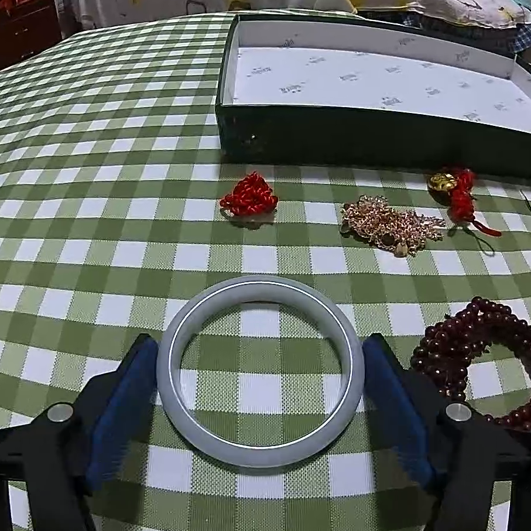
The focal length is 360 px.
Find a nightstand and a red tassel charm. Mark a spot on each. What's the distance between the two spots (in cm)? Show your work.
Nightstand: pixel (15, 34), depth ≈ 135.2 cm
Red tassel charm: pixel (249, 198), depth ≈ 16.0 cm
Difference in the image plane ≈ 175.7 cm
Depth difference = 135.2 - 16.0 = 119.2 cm
Total distance = √(difference in the image plane² + depth difference²) = √(175.7² + 119.2²) = 212.3 cm
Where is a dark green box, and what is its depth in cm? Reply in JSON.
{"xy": [262, 127], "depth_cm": 17.5}
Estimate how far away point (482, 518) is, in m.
0.040
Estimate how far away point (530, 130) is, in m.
0.245
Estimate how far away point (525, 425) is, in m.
0.093
